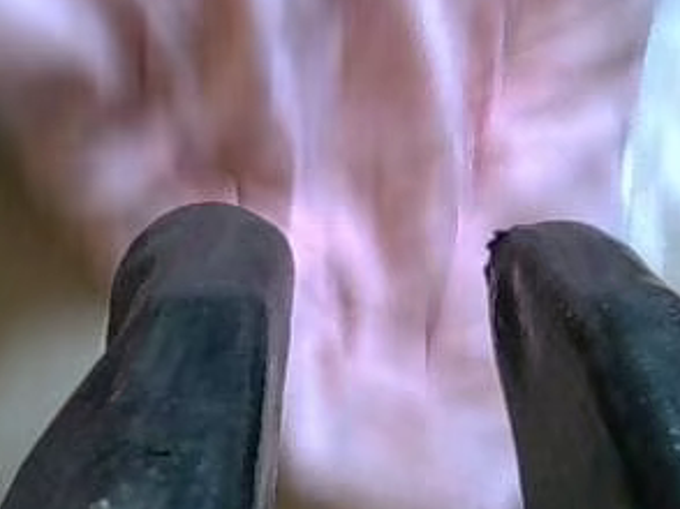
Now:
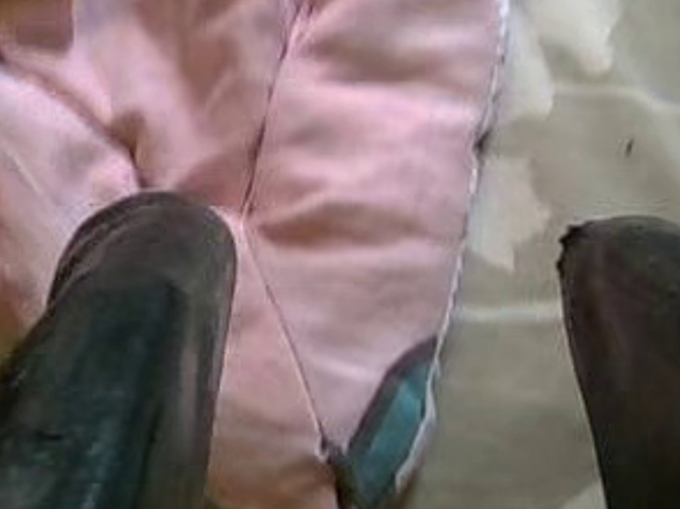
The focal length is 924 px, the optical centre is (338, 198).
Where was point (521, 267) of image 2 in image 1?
hidden
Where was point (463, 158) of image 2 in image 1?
hidden
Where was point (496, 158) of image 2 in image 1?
hidden
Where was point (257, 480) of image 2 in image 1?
out of view
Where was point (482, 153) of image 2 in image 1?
hidden
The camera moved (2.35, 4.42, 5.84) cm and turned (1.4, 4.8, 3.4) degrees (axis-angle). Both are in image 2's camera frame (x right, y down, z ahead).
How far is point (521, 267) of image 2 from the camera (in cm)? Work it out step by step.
Same point in image 1: hidden, so can't triangulate
Depth by eye ≈ 21.0 cm
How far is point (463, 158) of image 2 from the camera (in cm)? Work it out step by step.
Same point in image 1: hidden, so can't triangulate
Depth by eye ≈ 20.3 cm
